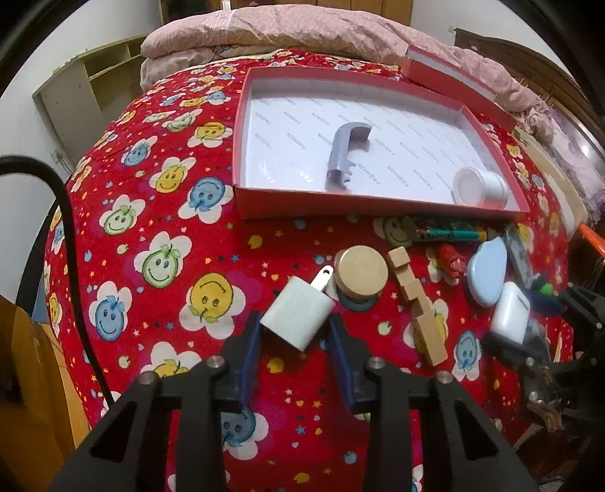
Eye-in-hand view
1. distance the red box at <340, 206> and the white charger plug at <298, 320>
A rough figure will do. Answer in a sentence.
Between the red box at <340, 206> and the white charger plug at <298, 320>, the distance is 7 cm.
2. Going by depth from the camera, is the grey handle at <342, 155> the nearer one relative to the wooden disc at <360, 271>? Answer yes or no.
no
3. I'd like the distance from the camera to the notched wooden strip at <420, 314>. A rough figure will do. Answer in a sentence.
The notched wooden strip at <420, 314> has a depth from the camera of 12 cm.
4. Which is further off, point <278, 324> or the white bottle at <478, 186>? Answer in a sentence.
As for point <278, 324> and the white bottle at <478, 186>, the farther away is the white bottle at <478, 186>.
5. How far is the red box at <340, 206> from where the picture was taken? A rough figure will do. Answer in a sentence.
The red box at <340, 206> has a depth from the camera of 13 cm.
